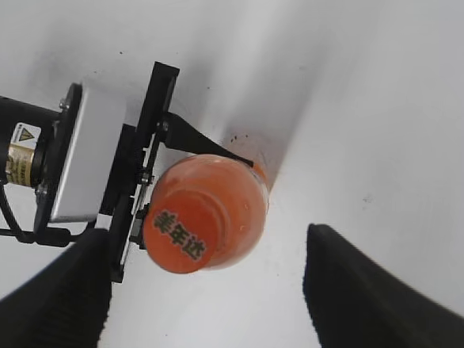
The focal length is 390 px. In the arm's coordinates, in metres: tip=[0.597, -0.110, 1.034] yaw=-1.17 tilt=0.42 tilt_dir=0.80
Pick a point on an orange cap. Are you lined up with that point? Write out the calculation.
Orange cap: pixel (183, 225)
Going straight down, the gripper lands at: (217, 244)
Error right in the image ≈ -0.013 m
Error up in the image ≈ 0.006 m
Image right, in the arm's axes = (cos(yaw), sin(yaw)) = (cos(-1.17), sin(-1.17)) = (0.390, -0.921)
Image up, in the arm's axes = (-sin(yaw), cos(yaw)) = (0.921, 0.390)
Move = error right · image right + error up · image up = -0.013 · (0.390, -0.921) + 0.006 · (0.921, 0.390) = (0.000, 0.014) m
Target = tip + move = (0.597, -0.110) + (0.000, 0.014) = (0.597, -0.096) m
Distance to move = √(0.000² + 0.014²) = 0.014 m
Lined up (within 0.02 m)? 0.014 < 0.02, so yes
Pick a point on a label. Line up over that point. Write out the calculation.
Label: pixel (26, 134)
Going straight down, the gripper lands at: (217, 244)
Error right in the image ≈ -0.134 m
Error up in the image ≈ 0.047 m
Image right, in the arm's axes = (cos(yaw), sin(yaw)) = (cos(-1.17), sin(-1.17)) = (0.390, -0.921)
Image up, in the arm's axes = (-sin(yaw), cos(yaw)) = (0.921, 0.390)
Move = error right · image right + error up · image up = -0.134 · (0.390, -0.921) + 0.047 · (0.921, 0.390) = (-0.009, 0.142) m
Target = tip + move = (0.597, -0.110) + (-0.009, 0.142) = (0.588, 0.032) m
Distance to move = √((-0.009)² + 0.142²) = 0.142 m
Lined up already (within 0.02 m)? 0.142 ≥ 0.02, so no
